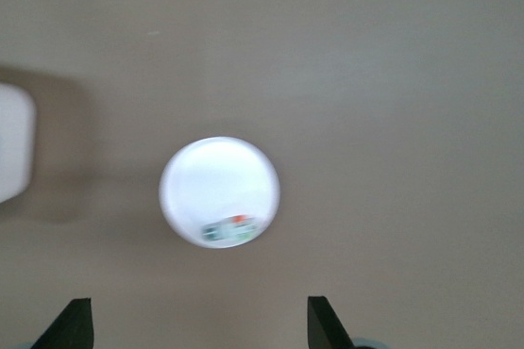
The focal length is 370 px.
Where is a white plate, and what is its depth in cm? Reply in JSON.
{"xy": [220, 189], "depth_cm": 60.9}
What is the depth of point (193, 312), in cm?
65.3
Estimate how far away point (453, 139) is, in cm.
57.0
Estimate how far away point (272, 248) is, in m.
0.622
